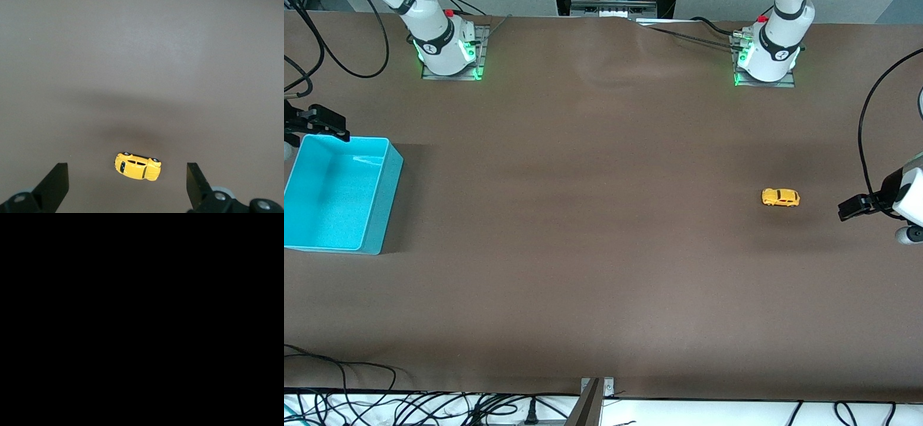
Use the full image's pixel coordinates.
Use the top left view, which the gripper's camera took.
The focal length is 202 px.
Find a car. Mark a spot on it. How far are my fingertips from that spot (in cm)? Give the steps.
Where the fingertips would meet: at (127, 166), depth ≈ 16.4 cm
Car: at (138, 166), depth ≈ 43.6 cm
Ahead = object depth − fingertip depth = 43.6 − 16.4 = 27.2 cm
Right of the fingertips ≈ 0.5 cm
Down from the fingertips ≈ 10.3 cm
Distance = √(ahead² + right² + down²) = √(27.2² + 0.5² + 10.3²) = 29.1 cm
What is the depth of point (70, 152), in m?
0.474
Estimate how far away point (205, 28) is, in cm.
43.0
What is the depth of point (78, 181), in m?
0.482
